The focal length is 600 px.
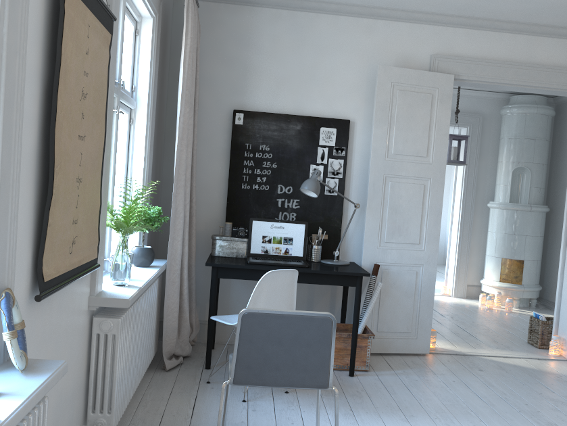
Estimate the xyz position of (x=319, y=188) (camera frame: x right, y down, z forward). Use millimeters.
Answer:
(266, -182, 4433)

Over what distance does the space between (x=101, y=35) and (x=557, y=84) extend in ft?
13.0

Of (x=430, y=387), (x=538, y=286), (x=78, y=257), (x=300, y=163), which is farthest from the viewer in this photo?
(x=538, y=286)

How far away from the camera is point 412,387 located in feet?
13.5

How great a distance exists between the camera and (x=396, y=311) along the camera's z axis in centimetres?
491

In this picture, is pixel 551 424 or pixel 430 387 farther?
pixel 430 387

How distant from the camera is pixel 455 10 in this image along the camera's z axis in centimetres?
474

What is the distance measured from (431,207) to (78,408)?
322cm

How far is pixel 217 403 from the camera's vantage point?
3.59 metres

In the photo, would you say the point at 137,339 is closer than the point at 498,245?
Yes

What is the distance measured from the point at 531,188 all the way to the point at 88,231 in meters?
6.44

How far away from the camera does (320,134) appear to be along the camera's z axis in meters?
4.87

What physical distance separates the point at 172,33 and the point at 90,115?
262cm

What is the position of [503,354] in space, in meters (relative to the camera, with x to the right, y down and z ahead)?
(1.92, 1.24, 5.19)

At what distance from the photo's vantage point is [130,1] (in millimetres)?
3546

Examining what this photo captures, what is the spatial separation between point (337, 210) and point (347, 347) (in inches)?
44.6

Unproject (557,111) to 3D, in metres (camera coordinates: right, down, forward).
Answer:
(3.73, -1.37, 8.07)

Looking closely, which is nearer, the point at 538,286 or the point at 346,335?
the point at 346,335

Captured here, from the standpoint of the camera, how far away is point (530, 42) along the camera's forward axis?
5.01 meters

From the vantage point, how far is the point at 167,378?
398 centimetres

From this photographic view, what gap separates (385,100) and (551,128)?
3.96 m

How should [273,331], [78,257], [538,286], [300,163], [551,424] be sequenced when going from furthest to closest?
[538,286], [300,163], [551,424], [273,331], [78,257]

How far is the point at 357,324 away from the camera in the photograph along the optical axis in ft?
14.0
